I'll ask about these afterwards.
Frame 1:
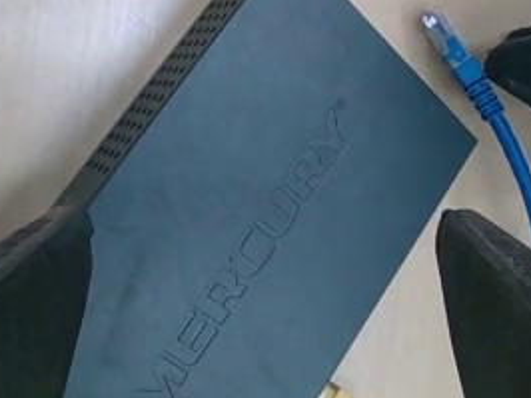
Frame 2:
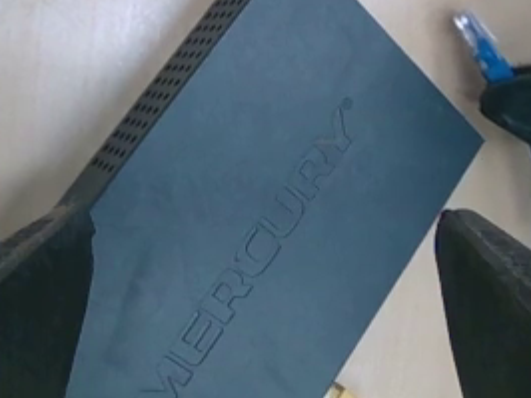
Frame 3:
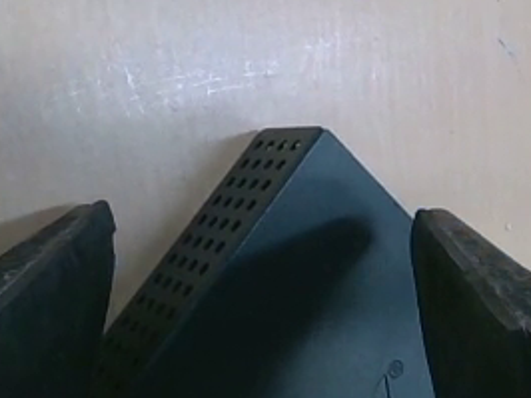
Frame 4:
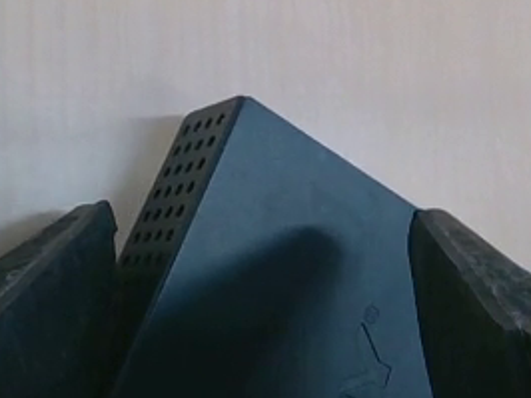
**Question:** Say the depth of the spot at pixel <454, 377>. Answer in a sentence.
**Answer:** The image puts the spot at pixel <454, 377> at a depth of 11.9 cm.

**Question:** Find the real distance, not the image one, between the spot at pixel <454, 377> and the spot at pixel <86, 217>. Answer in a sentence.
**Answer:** The spot at pixel <454, 377> and the spot at pixel <86, 217> sit about 6.7 cm from each other.

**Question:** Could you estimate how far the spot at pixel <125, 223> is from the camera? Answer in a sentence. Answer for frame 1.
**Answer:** From the lens, the spot at pixel <125, 223> is about 21.2 cm away.

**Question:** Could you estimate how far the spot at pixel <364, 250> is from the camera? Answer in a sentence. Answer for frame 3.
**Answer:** The image puts the spot at pixel <364, 250> at a depth of 15.6 cm.

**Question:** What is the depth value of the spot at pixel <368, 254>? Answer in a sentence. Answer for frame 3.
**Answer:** The distance from the camera to the spot at pixel <368, 254> is 15.6 cm.

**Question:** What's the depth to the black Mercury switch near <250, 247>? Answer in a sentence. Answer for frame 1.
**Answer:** Looking through the camera, the black Mercury switch near <250, 247> is about 23.1 cm away.

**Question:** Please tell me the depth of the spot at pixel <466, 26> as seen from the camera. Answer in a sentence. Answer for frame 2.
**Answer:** The camera's distance to the spot at pixel <466, 26> comes out to 27.6 cm.

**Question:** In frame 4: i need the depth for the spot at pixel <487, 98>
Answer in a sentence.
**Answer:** The depth at the spot at pixel <487, 98> is 21.9 cm.

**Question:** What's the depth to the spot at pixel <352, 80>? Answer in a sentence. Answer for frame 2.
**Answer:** The depth at the spot at pixel <352, 80> is 23.6 cm.

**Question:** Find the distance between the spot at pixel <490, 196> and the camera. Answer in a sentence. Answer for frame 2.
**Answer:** As far as I can tell, the spot at pixel <490, 196> is 30.4 cm from the camera.

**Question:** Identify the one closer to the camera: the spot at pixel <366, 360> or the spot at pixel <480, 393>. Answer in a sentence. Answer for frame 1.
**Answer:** Looking at the spot at pixel <366, 360> and the spot at pixel <480, 393>, what sits nearer the lens is the spot at pixel <480, 393>.

